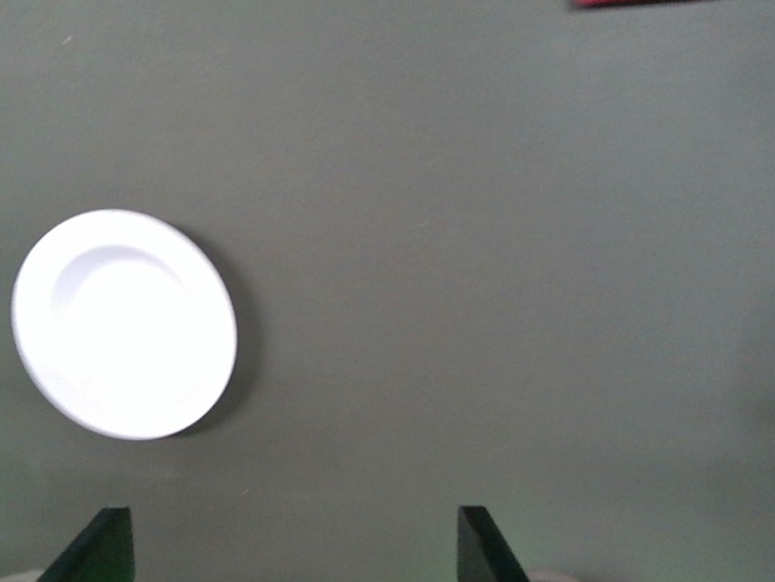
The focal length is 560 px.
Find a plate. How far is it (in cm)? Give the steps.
Location: (123, 324)
Edge pixels: (40, 240), (208, 409)
Size in the image = √((208 - 40)² + (409 - 240)²) = 238 px
True size ≈ 21.7 cm
Distance from the camera = focal length × true size / size in the image = 560 × 21.7 / 238 = 51.1 cm
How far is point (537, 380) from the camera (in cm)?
50.6
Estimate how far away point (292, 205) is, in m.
0.496
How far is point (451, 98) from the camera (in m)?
0.455
